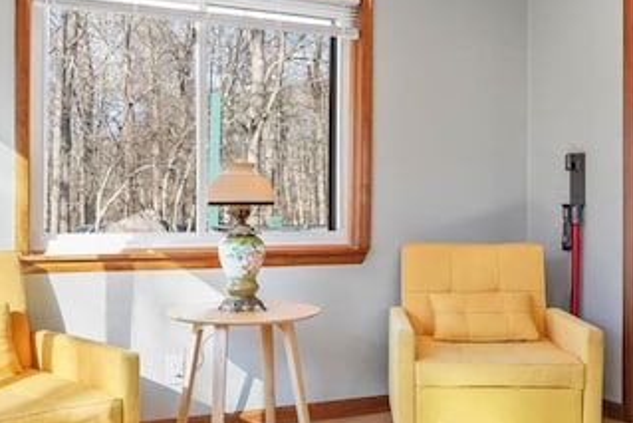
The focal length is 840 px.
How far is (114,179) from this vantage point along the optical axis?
3641 mm

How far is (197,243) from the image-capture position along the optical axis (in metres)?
3.77

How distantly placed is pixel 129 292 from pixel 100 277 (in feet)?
0.47

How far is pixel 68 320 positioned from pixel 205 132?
1012mm

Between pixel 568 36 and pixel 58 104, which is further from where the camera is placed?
pixel 568 36

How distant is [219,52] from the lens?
3837mm

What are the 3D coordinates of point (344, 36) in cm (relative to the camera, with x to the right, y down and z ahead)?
(13, -83, 403)

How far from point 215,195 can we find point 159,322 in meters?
0.72

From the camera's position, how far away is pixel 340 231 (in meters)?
4.09

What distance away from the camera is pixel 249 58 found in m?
3.91

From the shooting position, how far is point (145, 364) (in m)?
3.57

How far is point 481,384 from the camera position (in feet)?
10.9

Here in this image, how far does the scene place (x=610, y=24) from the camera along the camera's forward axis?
13.1 ft

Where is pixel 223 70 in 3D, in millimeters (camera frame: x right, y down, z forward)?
(-424, -641, 3852)

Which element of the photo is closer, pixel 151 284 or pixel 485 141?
pixel 151 284

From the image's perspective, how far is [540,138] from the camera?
4.41 meters

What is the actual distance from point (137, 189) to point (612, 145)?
86.6 inches

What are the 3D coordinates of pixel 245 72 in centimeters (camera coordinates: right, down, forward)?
(-33, -64, 391)

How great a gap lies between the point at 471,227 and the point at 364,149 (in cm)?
75

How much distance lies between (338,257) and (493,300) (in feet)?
2.42

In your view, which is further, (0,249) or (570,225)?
(570,225)
